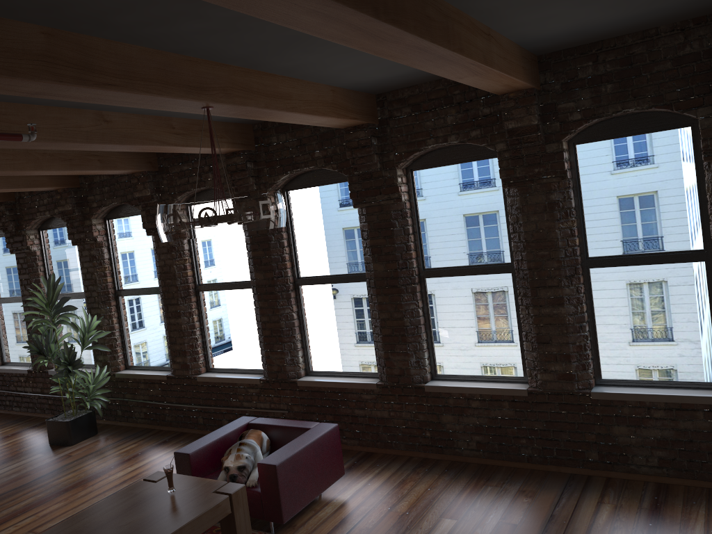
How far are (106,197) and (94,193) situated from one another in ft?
0.76

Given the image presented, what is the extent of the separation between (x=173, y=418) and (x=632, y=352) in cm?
528

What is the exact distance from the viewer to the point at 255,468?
4.87 m

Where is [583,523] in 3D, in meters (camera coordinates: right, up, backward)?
(1.59, -1.98, -4.29)

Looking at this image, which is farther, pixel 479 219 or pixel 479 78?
pixel 479 219

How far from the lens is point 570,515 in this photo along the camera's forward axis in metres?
4.41

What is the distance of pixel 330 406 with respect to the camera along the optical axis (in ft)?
20.6

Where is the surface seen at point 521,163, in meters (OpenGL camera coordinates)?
(1.34, 0.61, -4.99)

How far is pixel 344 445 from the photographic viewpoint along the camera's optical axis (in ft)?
20.4

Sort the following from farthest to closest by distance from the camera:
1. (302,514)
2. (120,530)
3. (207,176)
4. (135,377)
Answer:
(135,377)
(207,176)
(302,514)
(120,530)

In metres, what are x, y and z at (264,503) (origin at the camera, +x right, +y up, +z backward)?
(-0.68, -1.97, -4.57)

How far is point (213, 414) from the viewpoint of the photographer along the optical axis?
23.4 feet

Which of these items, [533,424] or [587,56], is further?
[533,424]

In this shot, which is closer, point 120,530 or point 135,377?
point 120,530

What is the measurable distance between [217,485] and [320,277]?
8.16 ft

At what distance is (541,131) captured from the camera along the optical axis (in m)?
4.80

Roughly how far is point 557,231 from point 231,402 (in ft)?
13.5

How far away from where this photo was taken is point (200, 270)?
7.28m

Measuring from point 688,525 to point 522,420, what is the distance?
1440 millimetres

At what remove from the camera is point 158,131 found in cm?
529

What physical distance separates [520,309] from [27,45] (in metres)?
4.06

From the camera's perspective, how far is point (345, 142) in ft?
18.5

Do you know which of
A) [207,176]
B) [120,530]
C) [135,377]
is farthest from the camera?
[135,377]
